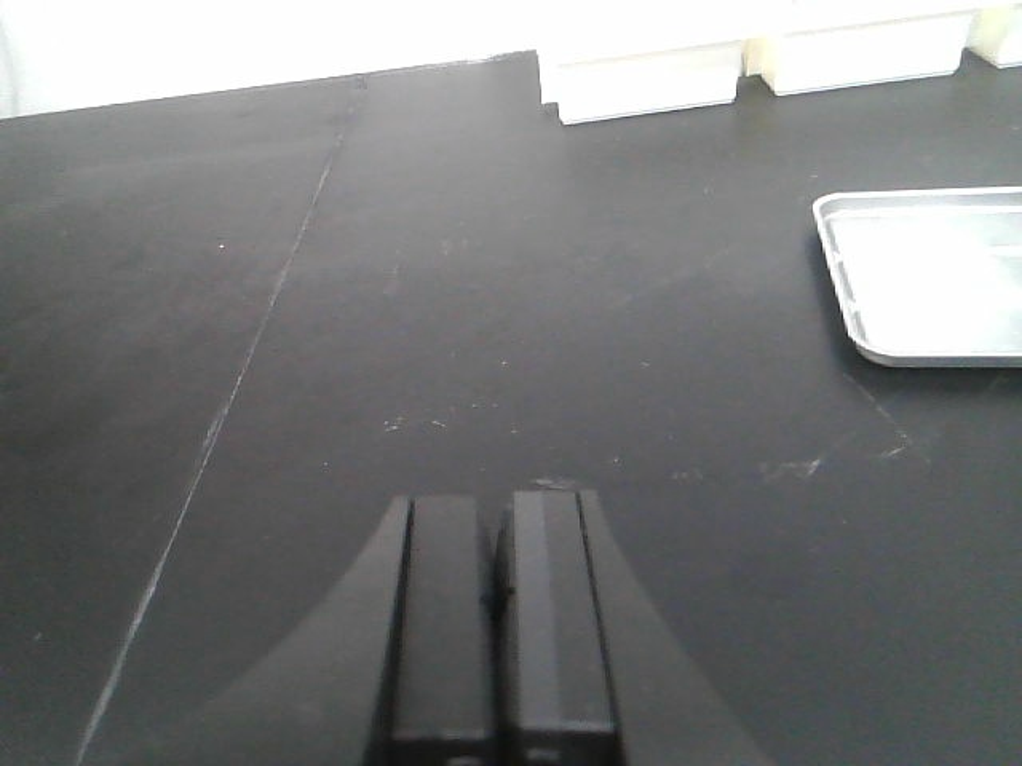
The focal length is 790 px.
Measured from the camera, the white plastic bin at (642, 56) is 0.552 metres away.
